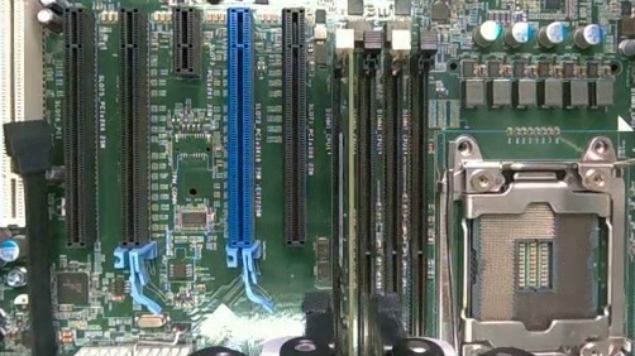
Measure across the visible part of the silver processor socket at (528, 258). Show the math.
Real size: about 7.2 cm
Opposite edges: (448, 258), (624, 258)
Size in pixels = 624 - 448 = 176 px
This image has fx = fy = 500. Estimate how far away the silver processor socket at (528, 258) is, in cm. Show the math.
Distance from the camera = focal length * real size / size in pixels = 500 * 7.2 / 176 = 20.5 cm
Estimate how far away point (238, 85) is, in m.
0.187
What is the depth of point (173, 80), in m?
0.193
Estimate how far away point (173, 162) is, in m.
0.194
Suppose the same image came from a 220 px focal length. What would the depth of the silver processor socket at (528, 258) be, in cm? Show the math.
Distance from the camera = focal length * real size / size in pixels = 220 * 7.2 / 176 = 9.0 cm
